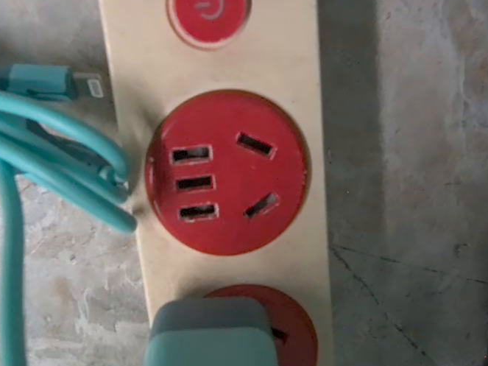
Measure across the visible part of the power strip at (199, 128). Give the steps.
True size ≈ 4.5 cm
Edges: (119, 132), (321, 122)
Size in pixels = sqrt((321 - 119)^2 + (132 - 122)^2) = 202 px
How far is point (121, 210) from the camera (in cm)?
11.2
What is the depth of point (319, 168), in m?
0.114
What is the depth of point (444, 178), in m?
0.148
